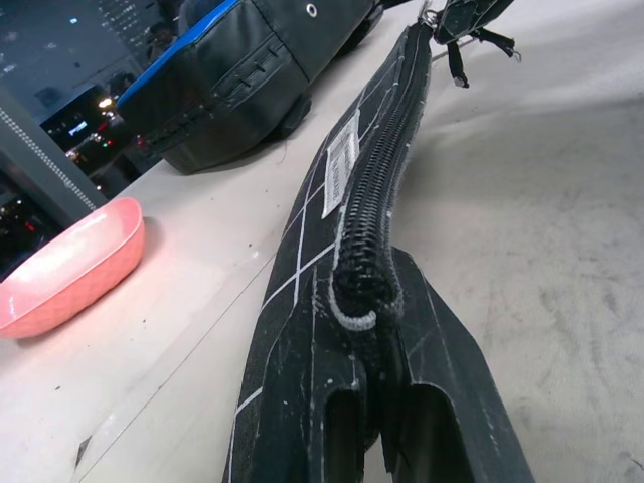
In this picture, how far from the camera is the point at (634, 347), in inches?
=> Estimated at 4.6 in.
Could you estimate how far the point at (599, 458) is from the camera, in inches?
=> It's 4.0 in away.
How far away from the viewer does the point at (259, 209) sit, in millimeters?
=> The depth is 321 mm.
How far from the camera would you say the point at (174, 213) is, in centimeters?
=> That's 41.4 cm.
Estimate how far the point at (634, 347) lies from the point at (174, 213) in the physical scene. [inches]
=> 15.3 in
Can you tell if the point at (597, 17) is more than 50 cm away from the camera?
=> no
